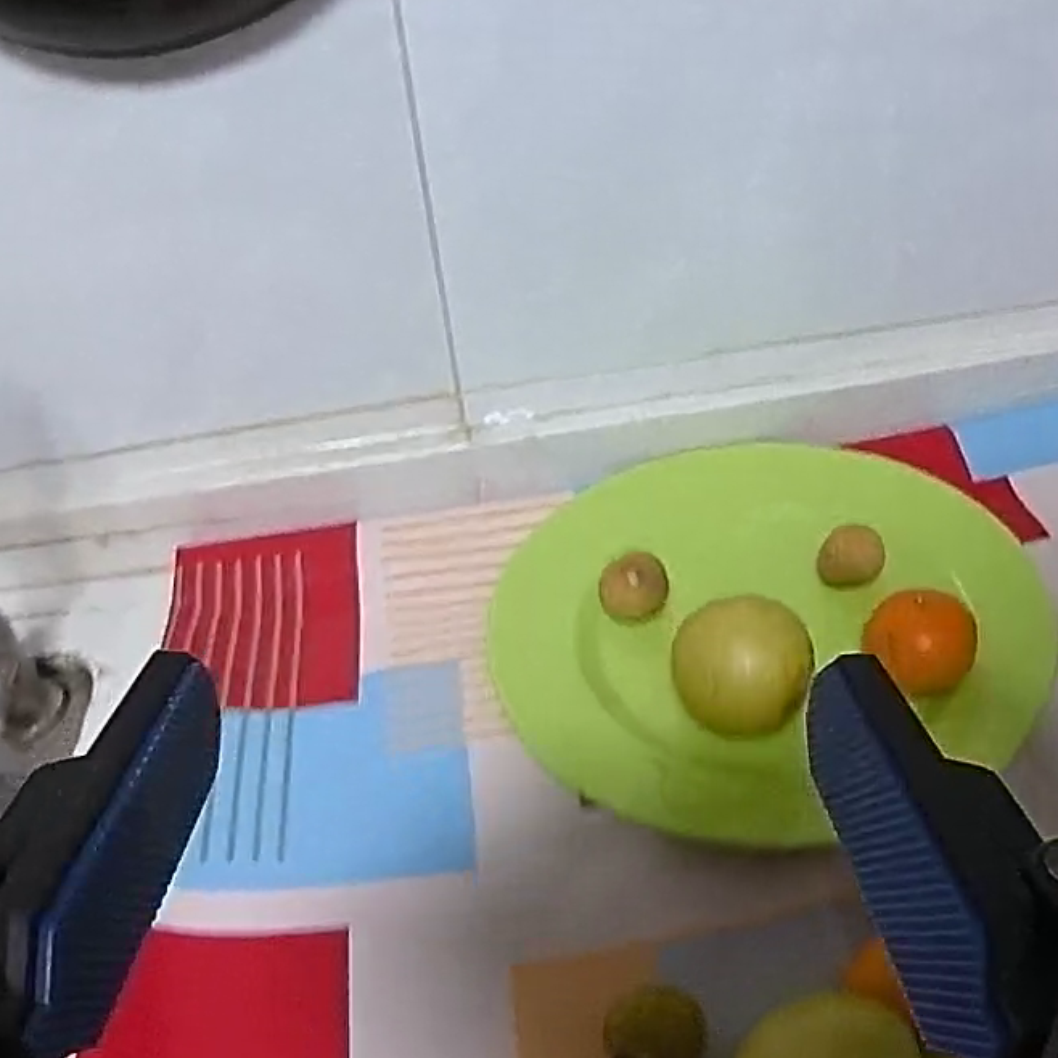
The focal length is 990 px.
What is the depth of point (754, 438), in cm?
46.1
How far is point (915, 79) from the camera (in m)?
0.397
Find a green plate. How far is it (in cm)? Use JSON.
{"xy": [743, 518], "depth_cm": 42.7}
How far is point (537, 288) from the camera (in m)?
0.431
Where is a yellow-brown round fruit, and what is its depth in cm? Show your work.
Position in the image: (743, 655)
Opposite edges: (742, 595), (742, 737)
Size in the image = 737 − 595 = 142 px
Actual size ≈ 4.8 cm
Distance from the camera = focal length × actual size ÷ size in the image = 990 × 4.8 ÷ 142 = 33.5 cm
